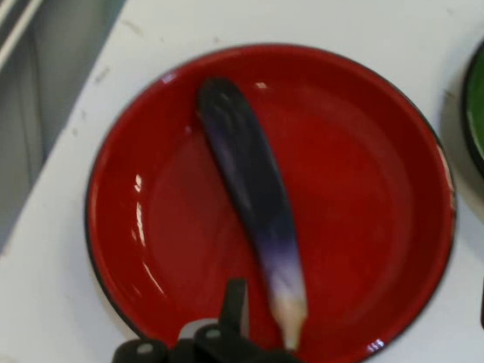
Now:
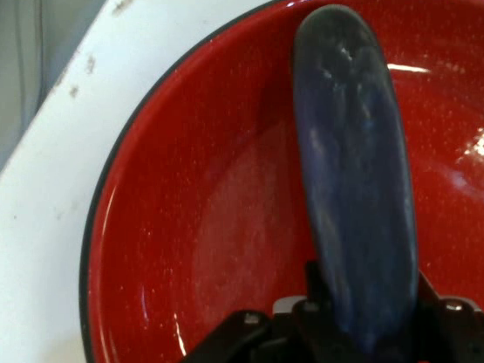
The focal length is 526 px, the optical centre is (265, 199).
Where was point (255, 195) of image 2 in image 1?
[187, 174]
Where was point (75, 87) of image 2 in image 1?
[75, 129]
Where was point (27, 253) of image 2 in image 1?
[56, 224]
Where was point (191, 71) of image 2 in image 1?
[140, 107]
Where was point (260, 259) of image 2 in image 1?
[193, 209]
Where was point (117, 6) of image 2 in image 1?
[96, 80]
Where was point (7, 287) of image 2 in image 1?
[46, 244]
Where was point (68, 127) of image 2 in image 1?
[73, 152]
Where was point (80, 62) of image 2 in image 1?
[76, 114]
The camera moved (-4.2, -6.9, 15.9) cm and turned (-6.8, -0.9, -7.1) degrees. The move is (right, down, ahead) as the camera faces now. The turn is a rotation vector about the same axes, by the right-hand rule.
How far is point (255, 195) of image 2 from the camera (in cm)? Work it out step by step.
Same point in image 1: (187, 174)
Lens distortion: small
Corrected for the turn = (187, 174) rotated by (6.8, 0.9, 7.1) degrees = (202, 102)
Shift in y = 102 - 195 = -93 px
Pixels from centre = 102 - 199 = -97 px
Depth = (focal length · move down - pixels from centre · move ahead) / shift = (526 · (-6.9) - (-97) · 15.9) / (-93) = (-3629.4 - (-1542.3)) / (-93) = -2087.1 / (-93) = 22.4 cm
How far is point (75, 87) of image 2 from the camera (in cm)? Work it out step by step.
Same point in image 1: (75, 129)
Lens distortion: small
Corrected for the turn = (75, 129) rotated by (6.8, 0.9, 7.1) degrees = (94, 42)
Shift in y = 42 - 87 = -45 px
Pixels from centre = 42 - 199 = -157 px
Depth = (focal length · move down - pixels from centre · move ahead) / shift = (526 · (-6.9) - (-157) · 15.9) / (-45) = (-3629.4 - (-2496.3)) / (-45) = -1133.1 / (-45) = 25.2 cm
